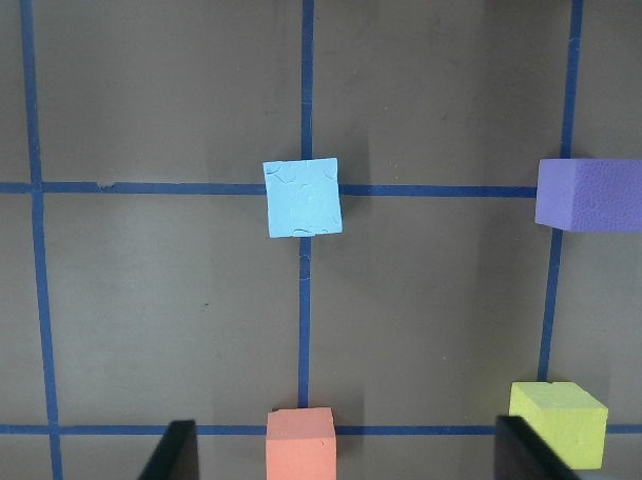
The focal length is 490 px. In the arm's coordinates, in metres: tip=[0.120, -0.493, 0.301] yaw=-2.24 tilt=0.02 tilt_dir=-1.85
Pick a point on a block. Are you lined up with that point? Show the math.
Block: pixel (300, 452)
Spot straight below the gripper: (313, 281)
Gap right in the image ≈ -0.016 m
Gap up in the image ≈ -0.140 m
Image right, in the arm's axes = (cos(yaw), sin(yaw)) = (cos(-2.24), sin(-2.24)) = (-0.620, -0.784)
Image up, in the arm's axes = (-sin(yaw), cos(yaw)) = (0.784, -0.620)
Move = gap right · image right + gap up · image up = -0.016 · (-0.620, -0.784) + (-0.140) · (0.784, -0.620) = (-0.100, 0.099) m
New position = tip + move = (0.120, -0.493) + (-0.100, 0.099) = (0.020, -0.394) m
Length of the move = √((-0.100)² + 0.099²) = 0.141 m
Lined up (within 0.02 m)? 0.141 ≥ 0.02, so no
